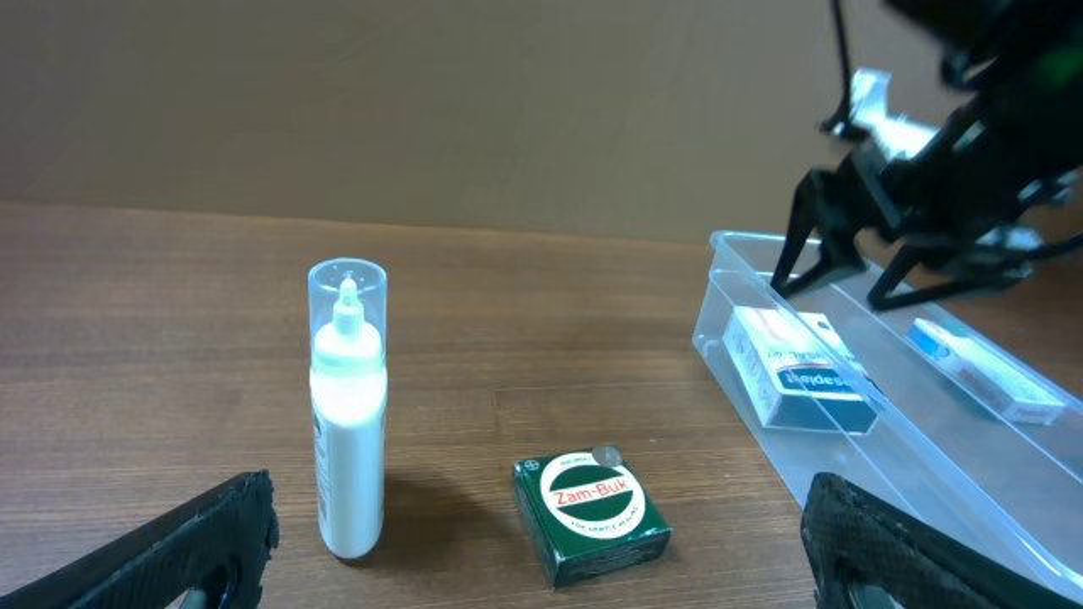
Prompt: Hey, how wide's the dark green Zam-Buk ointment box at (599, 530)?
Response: I'd estimate 6.4 cm.

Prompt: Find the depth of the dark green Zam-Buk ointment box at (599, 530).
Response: 26.8 cm, roughly.

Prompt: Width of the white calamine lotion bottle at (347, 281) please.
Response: Best guess: 2.7 cm.

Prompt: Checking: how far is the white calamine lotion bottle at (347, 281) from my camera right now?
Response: 20.5 cm, roughly.

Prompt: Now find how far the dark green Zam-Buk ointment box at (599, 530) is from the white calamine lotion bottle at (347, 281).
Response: Roughly 16.8 cm.

